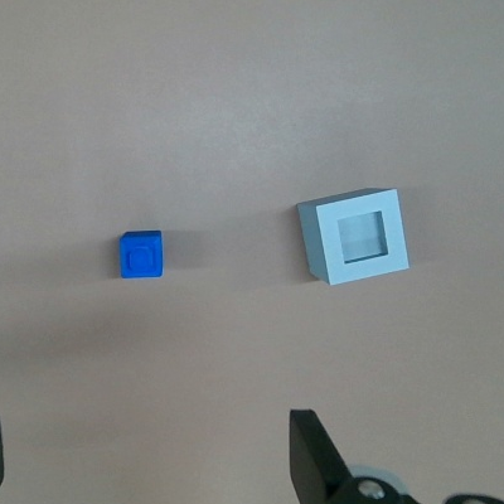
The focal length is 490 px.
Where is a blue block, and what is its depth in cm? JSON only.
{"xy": [140, 246], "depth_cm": 53.3}
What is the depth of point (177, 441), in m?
0.64
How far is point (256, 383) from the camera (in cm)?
63.1
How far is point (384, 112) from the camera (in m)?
0.59
